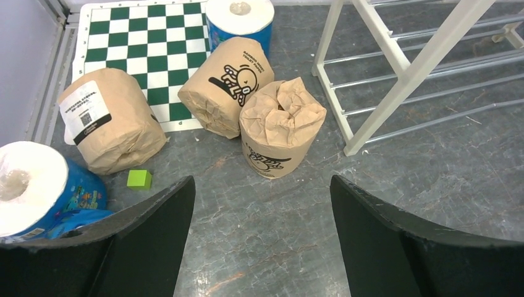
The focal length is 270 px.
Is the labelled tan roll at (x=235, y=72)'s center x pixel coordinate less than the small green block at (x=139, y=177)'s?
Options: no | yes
no
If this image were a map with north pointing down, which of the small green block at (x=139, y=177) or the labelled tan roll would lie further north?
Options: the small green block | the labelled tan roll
the small green block
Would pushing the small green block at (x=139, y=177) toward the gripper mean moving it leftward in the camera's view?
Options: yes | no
no
